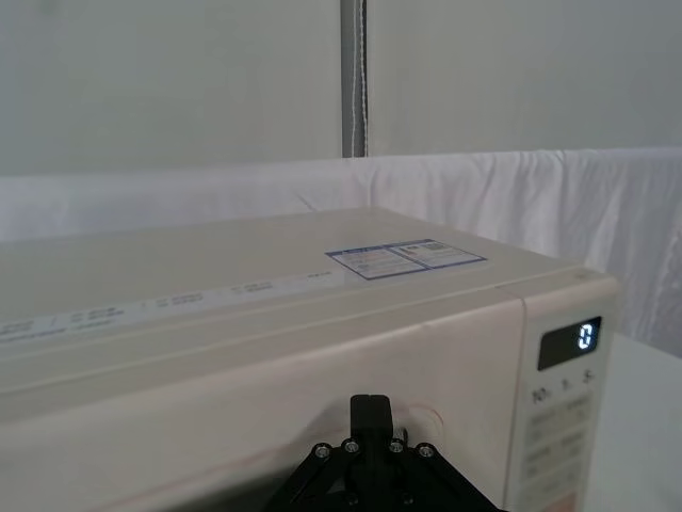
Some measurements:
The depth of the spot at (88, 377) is 0.149m.
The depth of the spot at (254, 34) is 0.669m.
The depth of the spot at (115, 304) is 0.215m.
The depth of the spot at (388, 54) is 0.759m.
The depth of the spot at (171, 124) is 0.652m.
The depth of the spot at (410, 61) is 0.778m.
